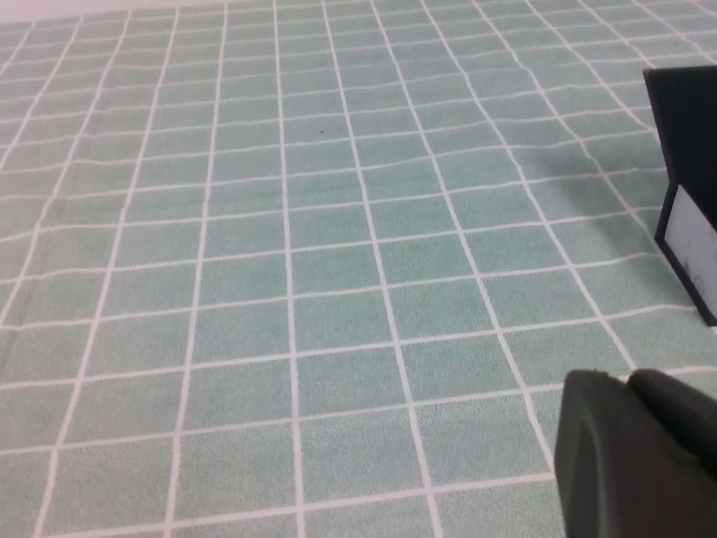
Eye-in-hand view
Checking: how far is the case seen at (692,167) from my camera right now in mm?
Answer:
336
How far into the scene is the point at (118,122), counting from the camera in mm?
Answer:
517
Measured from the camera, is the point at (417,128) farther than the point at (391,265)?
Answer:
yes
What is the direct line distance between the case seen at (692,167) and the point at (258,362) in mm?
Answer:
229
